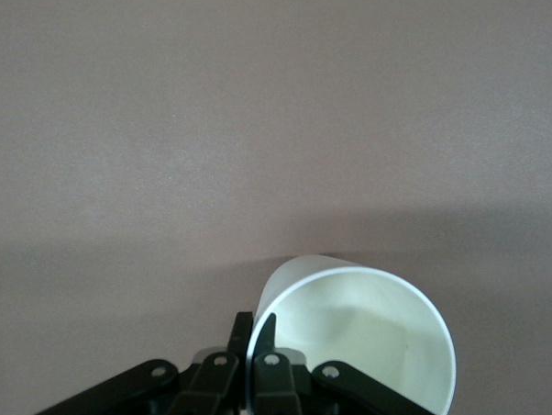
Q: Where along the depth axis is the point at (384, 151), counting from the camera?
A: 21.4 cm
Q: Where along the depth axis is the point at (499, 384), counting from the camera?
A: 21.1 cm
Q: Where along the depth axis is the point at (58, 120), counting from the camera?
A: 22.7 cm
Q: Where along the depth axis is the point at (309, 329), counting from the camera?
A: 20.4 cm
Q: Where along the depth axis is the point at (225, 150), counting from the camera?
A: 22.0 cm
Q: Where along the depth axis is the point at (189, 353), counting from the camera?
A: 22.3 cm
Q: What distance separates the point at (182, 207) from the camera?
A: 22.2 cm
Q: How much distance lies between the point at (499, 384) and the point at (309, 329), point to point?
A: 12.1 cm
